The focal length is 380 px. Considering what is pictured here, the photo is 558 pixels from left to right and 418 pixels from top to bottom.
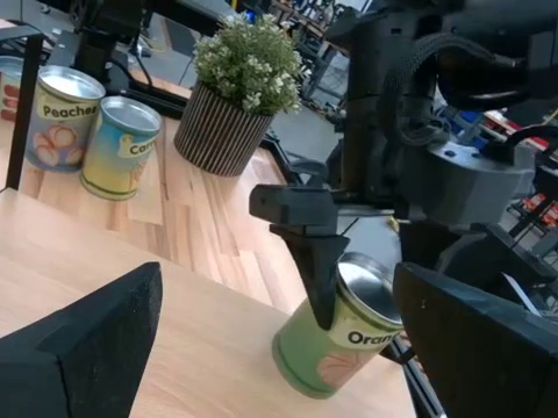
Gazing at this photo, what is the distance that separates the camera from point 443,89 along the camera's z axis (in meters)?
0.238

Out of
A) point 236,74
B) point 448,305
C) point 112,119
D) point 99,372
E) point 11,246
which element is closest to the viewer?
point 99,372

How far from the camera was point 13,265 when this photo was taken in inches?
9.76

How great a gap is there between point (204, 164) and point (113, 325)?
1.705 ft

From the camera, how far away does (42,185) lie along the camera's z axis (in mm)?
380

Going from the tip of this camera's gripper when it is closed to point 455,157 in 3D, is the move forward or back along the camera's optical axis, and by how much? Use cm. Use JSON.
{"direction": "forward", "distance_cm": 11.0}

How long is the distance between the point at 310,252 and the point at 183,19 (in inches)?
33.20

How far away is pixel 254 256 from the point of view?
47.3cm

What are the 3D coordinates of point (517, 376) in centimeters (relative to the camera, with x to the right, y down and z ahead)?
(4.2, 3.0, 7.0)

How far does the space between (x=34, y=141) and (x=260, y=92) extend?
0.282m

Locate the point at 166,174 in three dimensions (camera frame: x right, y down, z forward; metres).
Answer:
(-0.158, -0.048, 0.518)

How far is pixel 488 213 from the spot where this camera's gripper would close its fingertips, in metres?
0.166

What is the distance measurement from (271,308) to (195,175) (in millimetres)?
275

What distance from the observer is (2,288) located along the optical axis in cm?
23.2

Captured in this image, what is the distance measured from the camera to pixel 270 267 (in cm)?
47.0

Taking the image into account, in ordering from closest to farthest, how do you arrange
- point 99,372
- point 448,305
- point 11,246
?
point 99,372
point 448,305
point 11,246

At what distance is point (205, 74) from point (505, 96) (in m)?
0.391

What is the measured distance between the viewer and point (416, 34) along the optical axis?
0.242 m

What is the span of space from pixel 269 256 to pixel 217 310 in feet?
0.588

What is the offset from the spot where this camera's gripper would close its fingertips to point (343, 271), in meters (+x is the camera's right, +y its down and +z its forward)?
(0.044, 0.025, 0.164)

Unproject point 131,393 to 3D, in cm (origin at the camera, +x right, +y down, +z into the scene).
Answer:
(-3.3, 4.1, 8.1)

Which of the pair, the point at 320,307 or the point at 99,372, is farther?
the point at 320,307

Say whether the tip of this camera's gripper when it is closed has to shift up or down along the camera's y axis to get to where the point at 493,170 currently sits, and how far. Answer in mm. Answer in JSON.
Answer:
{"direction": "up", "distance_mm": 40}

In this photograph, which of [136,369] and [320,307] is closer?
[136,369]

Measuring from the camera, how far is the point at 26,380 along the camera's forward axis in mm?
46

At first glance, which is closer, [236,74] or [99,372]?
[99,372]

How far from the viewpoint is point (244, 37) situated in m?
0.497
